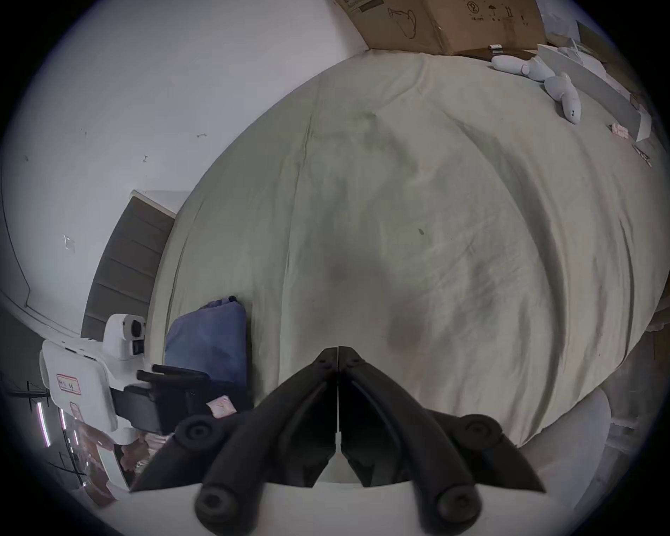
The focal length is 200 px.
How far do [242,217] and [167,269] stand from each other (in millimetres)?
570

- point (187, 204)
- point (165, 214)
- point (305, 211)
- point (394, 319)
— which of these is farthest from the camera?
point (165, 214)

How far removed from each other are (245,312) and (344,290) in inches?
5.01

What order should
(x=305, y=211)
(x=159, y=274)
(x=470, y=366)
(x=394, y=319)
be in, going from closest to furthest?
(x=470, y=366) → (x=394, y=319) → (x=305, y=211) → (x=159, y=274)

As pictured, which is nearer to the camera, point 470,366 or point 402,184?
point 470,366

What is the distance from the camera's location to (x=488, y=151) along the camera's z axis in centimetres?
13.7

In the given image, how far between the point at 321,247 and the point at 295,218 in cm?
6.6

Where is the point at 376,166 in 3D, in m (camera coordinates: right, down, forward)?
(0.045, -0.111, 0.199)

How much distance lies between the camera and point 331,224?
0.658 feet

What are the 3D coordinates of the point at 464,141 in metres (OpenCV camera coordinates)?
(0.136, -0.133, 0.154)

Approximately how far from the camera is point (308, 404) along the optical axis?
60mm

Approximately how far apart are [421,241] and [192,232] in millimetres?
638

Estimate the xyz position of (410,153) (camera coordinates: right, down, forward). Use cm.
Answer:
(8.1, -12.4, 18.3)

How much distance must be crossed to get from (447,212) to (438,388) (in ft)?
0.43

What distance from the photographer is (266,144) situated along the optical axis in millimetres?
437

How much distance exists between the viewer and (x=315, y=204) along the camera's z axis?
0.741ft

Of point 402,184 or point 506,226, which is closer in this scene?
point 506,226

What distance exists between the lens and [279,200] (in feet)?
0.90

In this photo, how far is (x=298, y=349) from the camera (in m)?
0.17

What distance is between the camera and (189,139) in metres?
0.72

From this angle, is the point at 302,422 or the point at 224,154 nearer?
the point at 302,422

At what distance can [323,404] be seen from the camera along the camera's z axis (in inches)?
2.78

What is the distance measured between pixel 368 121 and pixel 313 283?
248 mm
